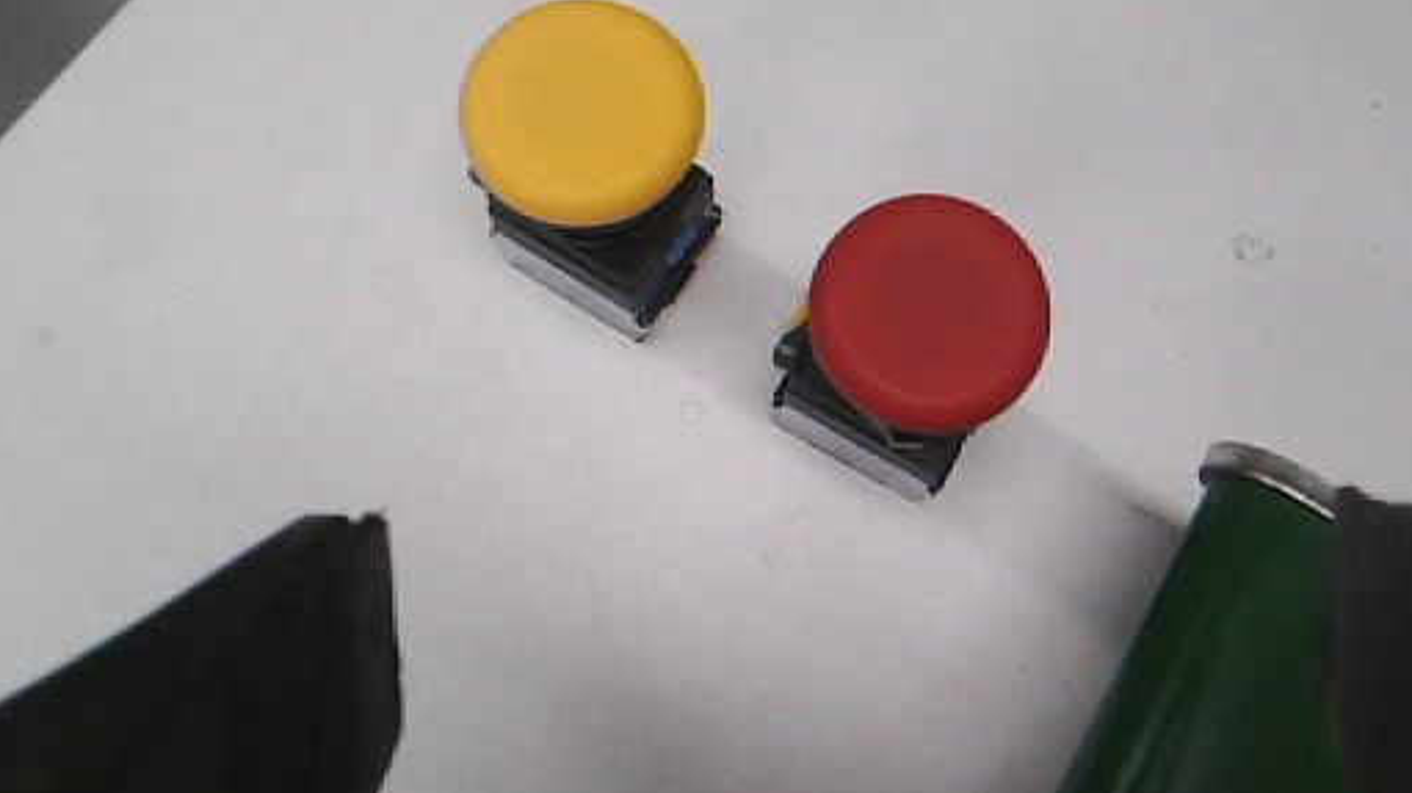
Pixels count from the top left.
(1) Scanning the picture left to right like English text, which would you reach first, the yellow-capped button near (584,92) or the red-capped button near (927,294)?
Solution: the yellow-capped button
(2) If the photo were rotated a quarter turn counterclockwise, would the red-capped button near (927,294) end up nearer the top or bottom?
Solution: top
